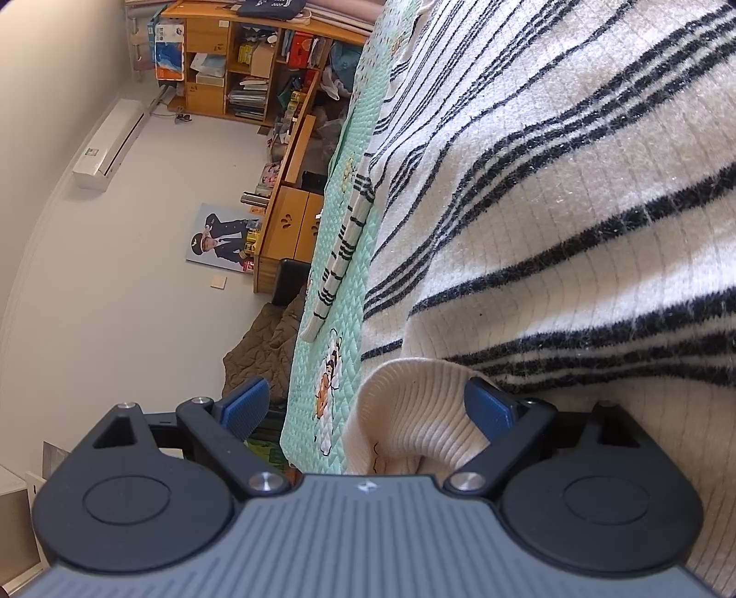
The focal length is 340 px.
In the real scene, the point at <176, 158> and the point at <429, 438> are separated by 2.70 m, point to point.
From the viewpoint of this photo, the point at <298, 77> is 2.05 m away.
By my estimate, the point at <605, 372> is 0.08 m from the camera.
The range from the camera to the point at <414, 505> is 0.05 m.
The direct distance between the point at <414, 505> and the point at <605, 372> works out to 0.07 m.
The distance of the point at <347, 88> from the point at <255, 25> is about 0.81 m.
